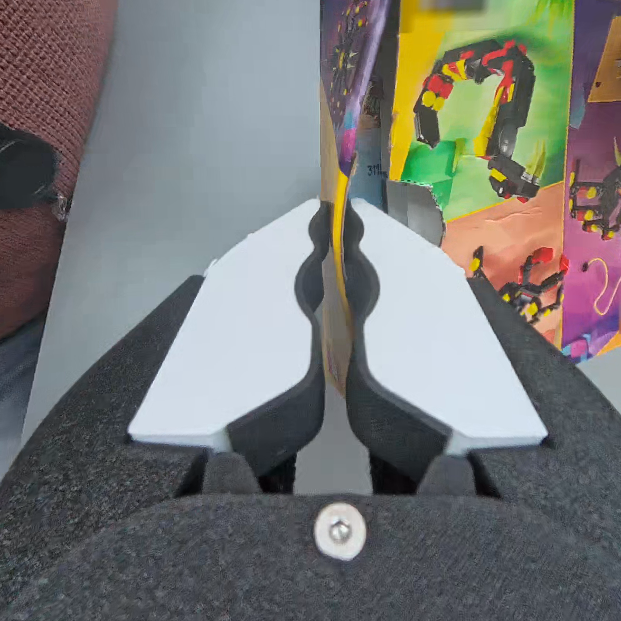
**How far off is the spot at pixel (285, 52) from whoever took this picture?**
22.6 centimeters or so.

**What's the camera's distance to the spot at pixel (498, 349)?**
The camera is 7.8 centimeters from the spot at pixel (498, 349).

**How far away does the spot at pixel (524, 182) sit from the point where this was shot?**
Roughly 12.9 centimeters.

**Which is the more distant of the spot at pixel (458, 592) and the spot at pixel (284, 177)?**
The spot at pixel (284, 177) sits farther back.

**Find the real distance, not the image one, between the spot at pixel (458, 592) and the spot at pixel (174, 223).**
Straight line: 20.9 centimeters.

